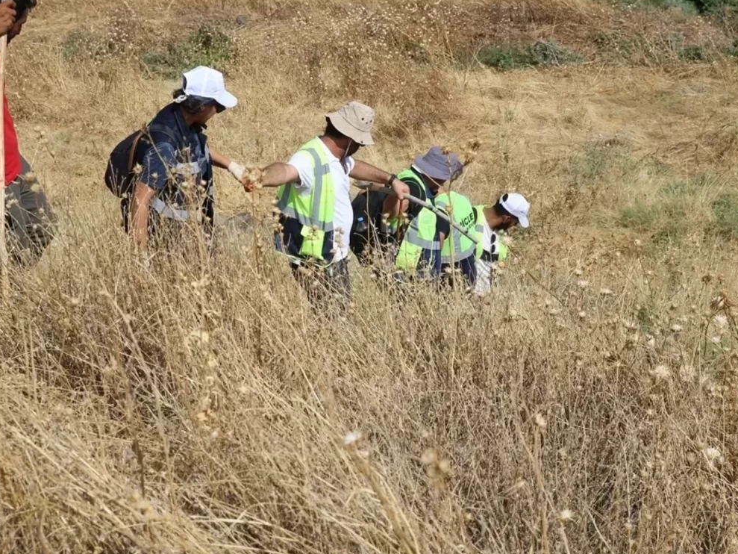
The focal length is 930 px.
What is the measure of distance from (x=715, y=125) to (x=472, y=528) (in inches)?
317

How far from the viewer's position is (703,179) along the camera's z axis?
8.40 m

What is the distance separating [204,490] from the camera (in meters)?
2.57

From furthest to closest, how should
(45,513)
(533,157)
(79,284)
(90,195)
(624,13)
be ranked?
1. (624,13)
2. (533,157)
3. (90,195)
4. (79,284)
5. (45,513)

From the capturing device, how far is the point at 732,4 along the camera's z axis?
13.6 meters

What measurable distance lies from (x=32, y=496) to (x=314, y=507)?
719mm

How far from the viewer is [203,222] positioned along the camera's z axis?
386 cm

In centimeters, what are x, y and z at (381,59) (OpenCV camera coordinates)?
(14, -247, 1057)

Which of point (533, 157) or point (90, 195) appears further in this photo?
point (533, 157)

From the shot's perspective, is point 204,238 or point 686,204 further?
point 686,204

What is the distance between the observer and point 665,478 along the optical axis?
8.91 feet

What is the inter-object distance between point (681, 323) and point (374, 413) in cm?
135

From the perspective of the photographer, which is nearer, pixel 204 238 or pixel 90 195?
pixel 204 238

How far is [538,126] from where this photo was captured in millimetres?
9924

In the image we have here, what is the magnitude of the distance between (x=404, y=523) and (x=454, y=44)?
10627mm

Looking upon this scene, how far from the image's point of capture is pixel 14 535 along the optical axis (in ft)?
7.39

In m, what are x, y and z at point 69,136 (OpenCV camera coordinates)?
(-3.03, -1.42, 9.29)

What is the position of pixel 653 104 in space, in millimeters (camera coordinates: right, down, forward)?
(3163, -1925, 10515)

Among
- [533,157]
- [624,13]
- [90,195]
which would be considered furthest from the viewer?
[624,13]

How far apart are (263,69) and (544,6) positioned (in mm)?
4572

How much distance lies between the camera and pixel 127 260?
135 inches

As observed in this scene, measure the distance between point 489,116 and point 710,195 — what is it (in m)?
2.90

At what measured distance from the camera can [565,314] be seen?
140 inches
